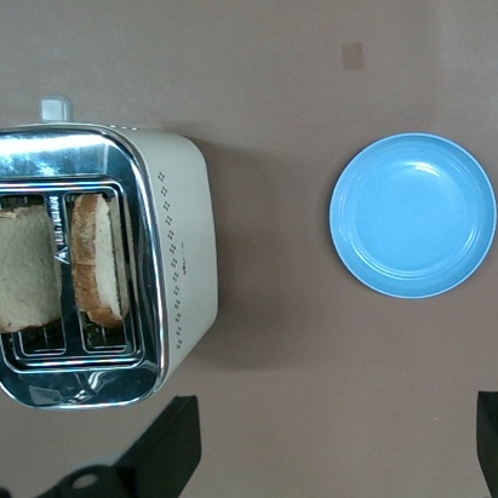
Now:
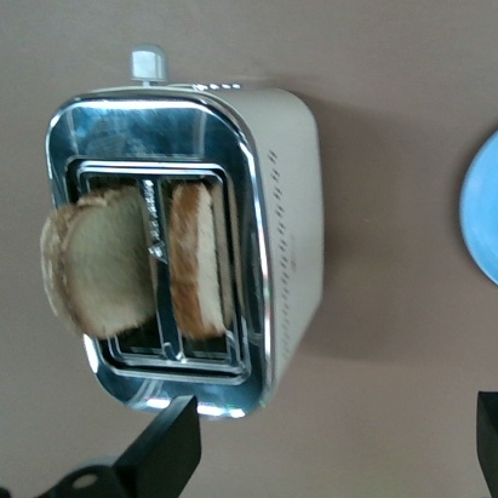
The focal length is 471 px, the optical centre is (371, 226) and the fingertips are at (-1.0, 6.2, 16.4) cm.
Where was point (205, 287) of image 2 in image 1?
[102, 275]
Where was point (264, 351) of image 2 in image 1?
[157, 338]
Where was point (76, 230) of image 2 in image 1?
out of view
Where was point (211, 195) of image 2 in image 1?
[108, 205]
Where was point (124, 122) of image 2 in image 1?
[33, 150]
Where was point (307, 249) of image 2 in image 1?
[198, 259]
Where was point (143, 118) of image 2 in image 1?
[50, 146]
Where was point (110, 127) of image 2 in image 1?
[21, 154]
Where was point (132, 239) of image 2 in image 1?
[38, 249]
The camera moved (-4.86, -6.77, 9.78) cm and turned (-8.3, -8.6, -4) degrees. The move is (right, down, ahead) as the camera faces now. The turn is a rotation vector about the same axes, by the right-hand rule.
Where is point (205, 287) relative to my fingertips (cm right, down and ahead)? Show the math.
Same point in image 1: (102, 275)
Lens distortion: small
Without the rotation = (102, 275) rotated by (8.3, 8.6, 4) degrees = (189, 190)
Shift in y = 190 - 287 = -97 px
Pixels from centre = 190 - 226 = -36 px
Depth = (focal length * move down - pixels from centre * move ahead) / shift = (471 * (-6.77) - (-36) * 9.78) / (-97) = (-3188.67 - (-352.08)) / (-97) = -2836.59 / (-97) = 29.2 cm
Right of the camera = (x - centre x) * depth / focal length = (205 - 371) * 29.2 / 471 = -10.3 cm
Down from the camera = (y - centre y) * depth / focal length = (287 - 226) * 29.2 / 471 = 3.8 cm
Offset = (right, down, depth) - fingertips = (-10.3, 3.8, 29.2) - (-1.0, 6.2, 16.4) = (-9.3, -2.4, 12.8) cm
Between the fingers? no
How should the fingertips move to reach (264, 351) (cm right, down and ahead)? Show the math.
Same point in image 1: (157, 338)
Lens distortion: small
Without the rotation = (157, 338) rotated by (8.3, 8.6, 4) degrees = (237, 252)
Shift in y = 252 - 351 = -99 px
Pixels from centre = 252 - 226 = 26 px
Depth = (focal length * move down - pixels from centre * move ahead) / shift = (471 * (-6.77) - 26 * 9.78) / (-99) = (-3188.67 - 254.28) / (-99) = -3442.95 / (-99) = 34.8 cm
Right of the camera = (x - centre x) * depth / focal length = (264 - 371) * 34.8 / 471 = -7.9 cm
Down from the camera = (y - centre y) * depth / focal length = (351 - 226) * 34.8 / 471 = 9.2 cm
Offset = (right, down, depth) - fingertips = (-7.9, 9.2, 34.8) - (-1.0, 6.2, 16.4) = (-6.9, 3.0, 18.4) cm
Between the fingers? no
